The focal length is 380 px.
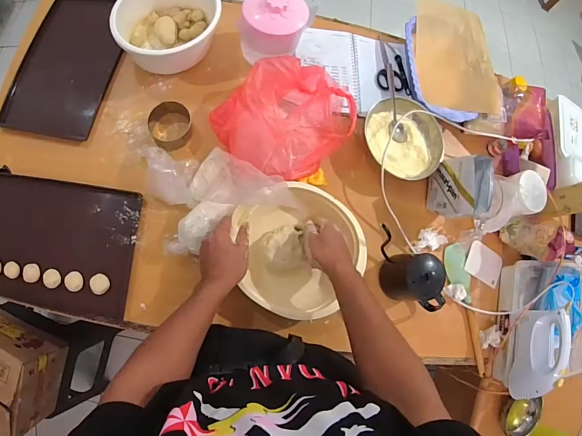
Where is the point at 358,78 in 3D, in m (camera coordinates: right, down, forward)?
(0.147, -0.302, 0.774)

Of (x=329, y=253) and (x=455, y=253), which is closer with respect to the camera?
(x=329, y=253)

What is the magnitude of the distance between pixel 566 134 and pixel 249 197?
2.701 feet

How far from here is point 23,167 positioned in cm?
62.4

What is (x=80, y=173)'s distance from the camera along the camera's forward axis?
2.129ft

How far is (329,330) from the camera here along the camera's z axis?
689 millimetres

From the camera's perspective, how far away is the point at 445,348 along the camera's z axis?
0.722m

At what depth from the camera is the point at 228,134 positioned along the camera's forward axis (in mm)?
663

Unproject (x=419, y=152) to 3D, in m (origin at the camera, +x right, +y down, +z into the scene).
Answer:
(0.263, -0.135, 0.738)

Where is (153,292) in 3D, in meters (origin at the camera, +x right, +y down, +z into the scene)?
(-0.247, 0.133, 0.641)

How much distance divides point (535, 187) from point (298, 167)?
1.649 ft

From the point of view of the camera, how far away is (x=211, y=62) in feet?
2.404

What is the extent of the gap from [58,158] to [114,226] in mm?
192

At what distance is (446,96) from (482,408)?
2.347 ft

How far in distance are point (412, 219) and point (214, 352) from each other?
47.6 centimetres

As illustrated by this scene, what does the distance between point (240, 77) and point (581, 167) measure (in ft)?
2.692

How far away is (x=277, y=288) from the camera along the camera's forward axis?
0.675 metres

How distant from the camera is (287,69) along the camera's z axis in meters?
0.658

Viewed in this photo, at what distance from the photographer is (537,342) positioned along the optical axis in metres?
0.631
